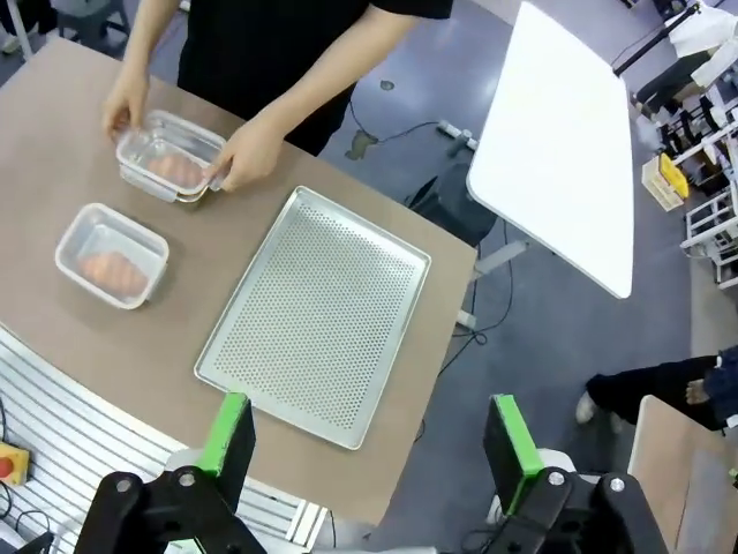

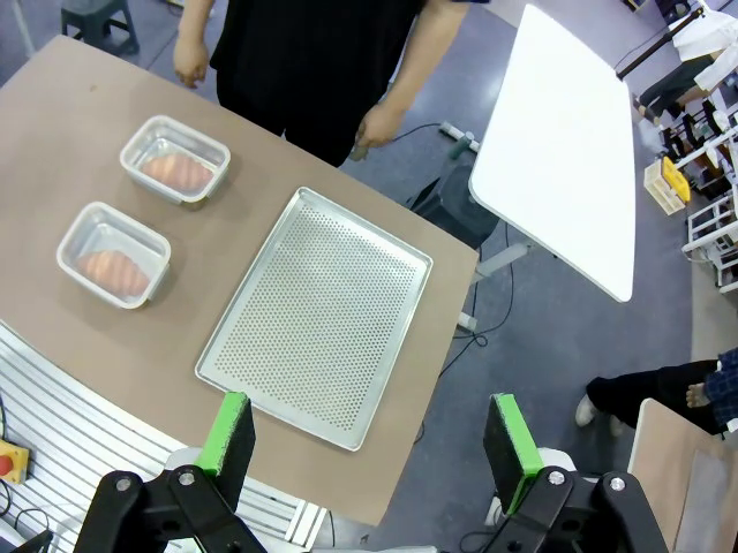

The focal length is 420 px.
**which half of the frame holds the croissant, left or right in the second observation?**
left

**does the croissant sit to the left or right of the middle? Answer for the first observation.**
left

